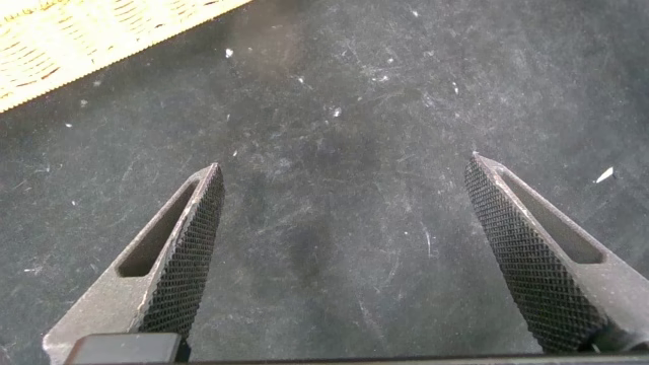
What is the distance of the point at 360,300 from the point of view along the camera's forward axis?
0.219m

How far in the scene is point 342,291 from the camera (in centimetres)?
21.8

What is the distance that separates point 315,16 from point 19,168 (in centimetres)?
22.9

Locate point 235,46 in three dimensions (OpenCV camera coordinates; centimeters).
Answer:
(-6.1, -10.1, 24.3)

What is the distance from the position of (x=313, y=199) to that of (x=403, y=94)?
0.363 feet

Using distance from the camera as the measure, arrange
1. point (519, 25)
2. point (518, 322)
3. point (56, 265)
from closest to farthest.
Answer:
point (56, 265)
point (518, 322)
point (519, 25)

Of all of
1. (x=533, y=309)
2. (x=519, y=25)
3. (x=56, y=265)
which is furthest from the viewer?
(x=519, y=25)

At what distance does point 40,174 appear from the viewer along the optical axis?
203 mm

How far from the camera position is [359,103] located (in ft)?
0.819

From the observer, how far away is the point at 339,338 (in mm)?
211

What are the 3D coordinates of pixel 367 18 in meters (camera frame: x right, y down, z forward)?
(0.041, -0.133, 0.267)

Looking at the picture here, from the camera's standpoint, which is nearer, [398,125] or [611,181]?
[398,125]

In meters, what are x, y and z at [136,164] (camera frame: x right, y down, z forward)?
(-0.119, -0.011, 0.213)

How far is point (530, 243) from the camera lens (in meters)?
0.084

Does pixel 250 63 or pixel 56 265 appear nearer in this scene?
pixel 56 265

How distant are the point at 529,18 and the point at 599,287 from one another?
1.032ft

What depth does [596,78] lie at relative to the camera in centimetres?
29.4

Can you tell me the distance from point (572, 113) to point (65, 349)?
14.13 inches

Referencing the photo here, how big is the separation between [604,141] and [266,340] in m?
0.320

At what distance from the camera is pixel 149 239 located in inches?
3.39

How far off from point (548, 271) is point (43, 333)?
0.247m

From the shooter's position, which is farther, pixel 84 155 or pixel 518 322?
pixel 518 322

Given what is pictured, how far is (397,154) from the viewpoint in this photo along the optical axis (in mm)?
246
